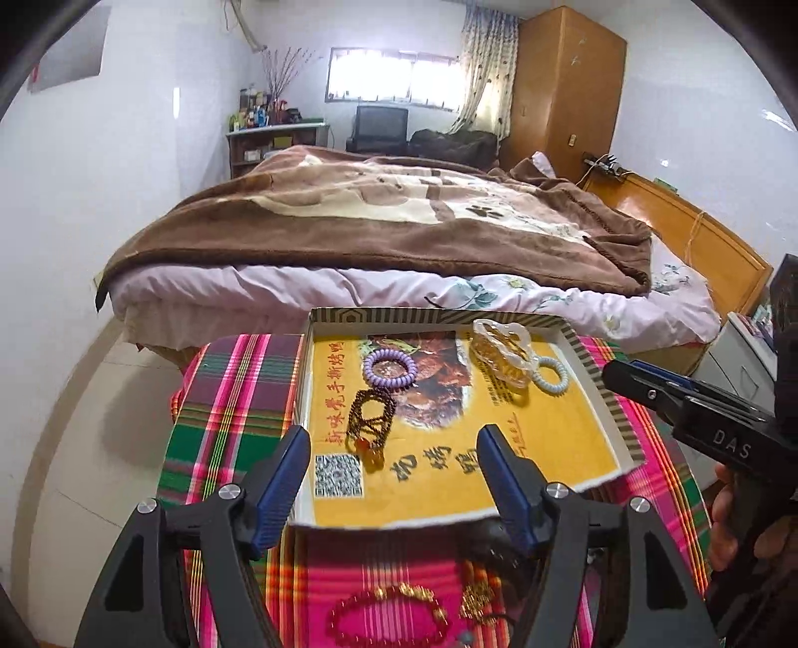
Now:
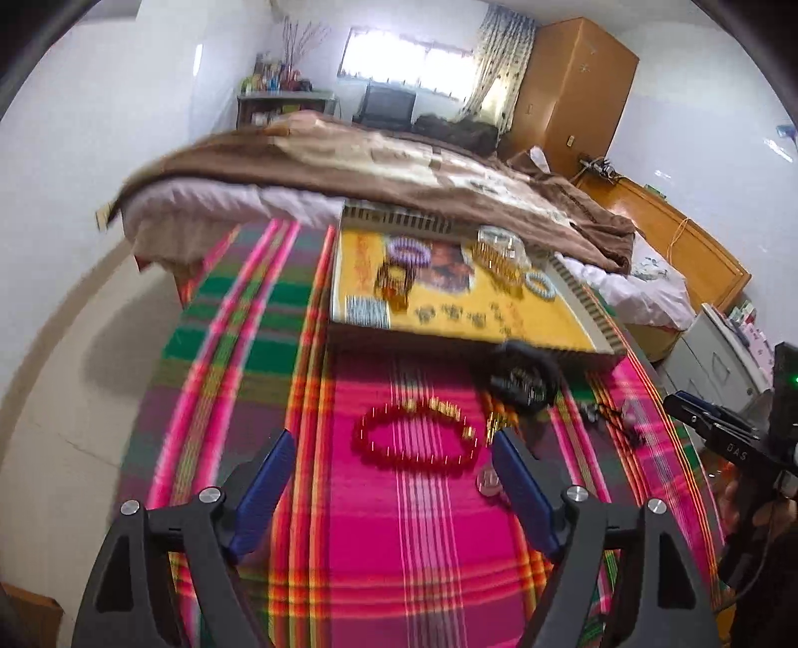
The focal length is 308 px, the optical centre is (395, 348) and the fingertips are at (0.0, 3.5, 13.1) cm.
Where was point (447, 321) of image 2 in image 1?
[430, 472]
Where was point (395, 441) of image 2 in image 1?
[366, 626]
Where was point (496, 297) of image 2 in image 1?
[495, 412]
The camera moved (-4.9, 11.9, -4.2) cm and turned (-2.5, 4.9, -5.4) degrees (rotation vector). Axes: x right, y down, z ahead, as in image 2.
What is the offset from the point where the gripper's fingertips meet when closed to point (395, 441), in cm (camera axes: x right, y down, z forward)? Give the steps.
Match in image 1: (366, 626)
Lens distortion: too large to triangulate
Estimated depth ≈ 19.2 cm
Right of the camera ≈ 0.0 cm
Down from the camera ≈ 6.0 cm
From the fingertips = (right, down, depth) - fingertips = (0.0, 6.0, 19.2) - (0.0, 3.5, 13.1) = (0.0, 2.5, 6.1) cm
Between the fingers? no
